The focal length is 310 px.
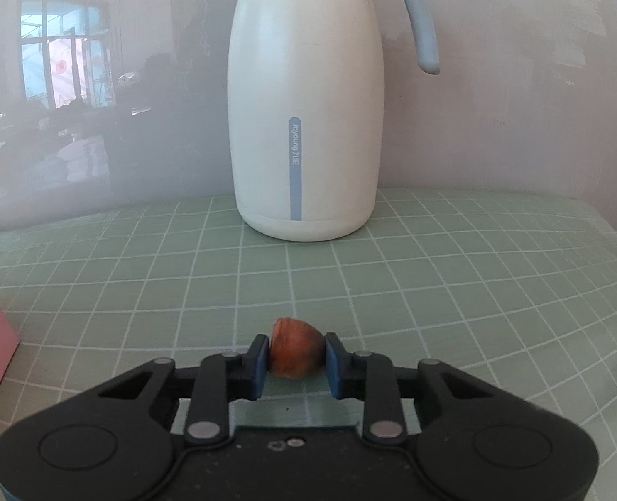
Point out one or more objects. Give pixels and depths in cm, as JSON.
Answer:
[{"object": "green grid mat", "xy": [428, 301], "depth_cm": 19.5}, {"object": "small reddish-brown fruit", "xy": [294, 352], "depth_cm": 11.9}, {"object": "tall white thermos jug", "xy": [303, 123], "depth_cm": 19.8}]

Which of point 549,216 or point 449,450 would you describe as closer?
point 449,450

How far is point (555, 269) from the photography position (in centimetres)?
22.6

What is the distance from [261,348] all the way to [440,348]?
0.11 meters

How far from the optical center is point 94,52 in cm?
22.9

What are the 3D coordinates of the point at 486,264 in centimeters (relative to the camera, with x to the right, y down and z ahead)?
(15.0, 1.0, 23.0)

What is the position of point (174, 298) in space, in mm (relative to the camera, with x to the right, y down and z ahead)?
(-91, 32, 195)

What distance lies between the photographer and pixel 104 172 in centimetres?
30.9

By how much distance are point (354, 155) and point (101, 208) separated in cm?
32.0

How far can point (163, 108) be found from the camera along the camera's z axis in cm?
28.4

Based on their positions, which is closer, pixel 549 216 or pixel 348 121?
pixel 348 121

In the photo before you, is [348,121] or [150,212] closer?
[348,121]

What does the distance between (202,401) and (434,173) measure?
37.4cm

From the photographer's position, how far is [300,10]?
6.37 inches

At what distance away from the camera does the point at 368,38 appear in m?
0.18

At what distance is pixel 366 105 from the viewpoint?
20.7cm

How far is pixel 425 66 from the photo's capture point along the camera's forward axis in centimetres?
19.8

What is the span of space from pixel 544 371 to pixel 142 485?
0.687ft
